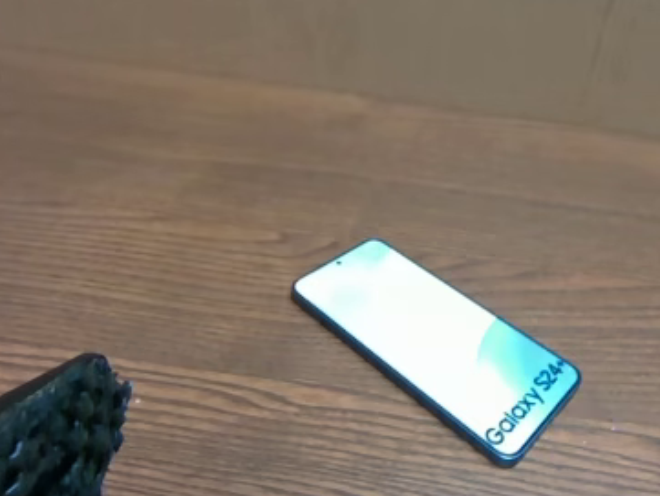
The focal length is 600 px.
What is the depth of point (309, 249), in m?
0.39
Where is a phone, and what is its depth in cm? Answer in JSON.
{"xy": [457, 357], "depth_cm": 31.5}
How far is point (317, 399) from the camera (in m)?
0.29
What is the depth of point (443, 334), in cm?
32.9
